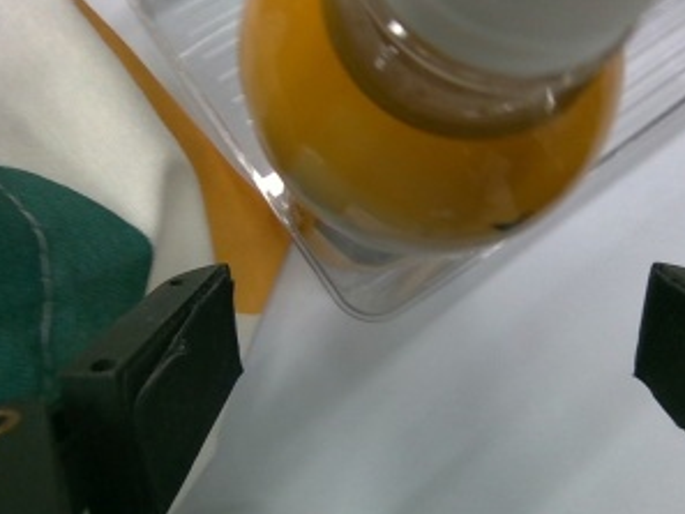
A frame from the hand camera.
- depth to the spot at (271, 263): 8 in.
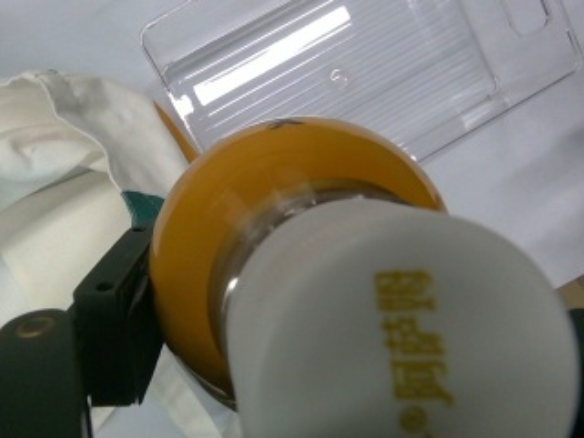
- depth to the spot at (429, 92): 14 in.
